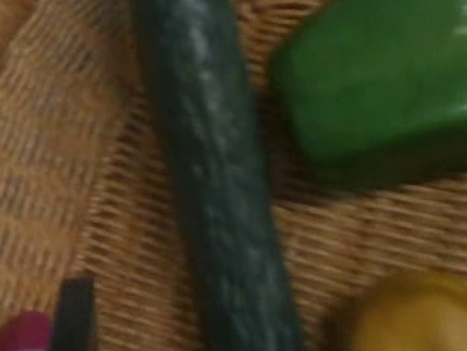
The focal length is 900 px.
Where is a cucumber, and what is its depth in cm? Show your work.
Pixel: (200, 91)
Edge pixels: (155, 122), (255, 102)
Span in pixels = √((255 - 155)² + (122 - 102)²) = 102 px
Real span ≈ 3.6 cm
Distance = focal length × real span / span in pixels = 900 × 3.6 / 102 = 31.8 cm
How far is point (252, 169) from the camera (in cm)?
31.3
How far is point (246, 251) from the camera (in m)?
0.306
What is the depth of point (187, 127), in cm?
31.1
